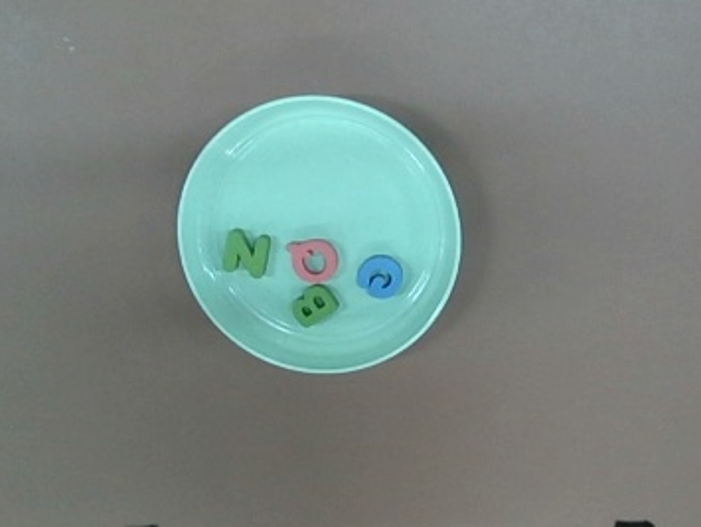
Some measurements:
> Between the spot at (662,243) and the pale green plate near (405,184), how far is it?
That's roughly 18.8 centimetres.
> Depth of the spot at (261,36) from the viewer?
53.4 centimetres.
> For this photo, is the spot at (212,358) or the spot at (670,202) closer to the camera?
The spot at (670,202).
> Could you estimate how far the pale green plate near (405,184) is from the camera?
The pale green plate near (405,184) sits about 54.0 centimetres away.
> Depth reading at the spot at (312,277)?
56.3 centimetres or so.
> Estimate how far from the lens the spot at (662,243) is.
The spot at (662,243) sits about 52.5 centimetres away.
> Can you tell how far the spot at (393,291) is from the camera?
Looks like 55.7 centimetres.
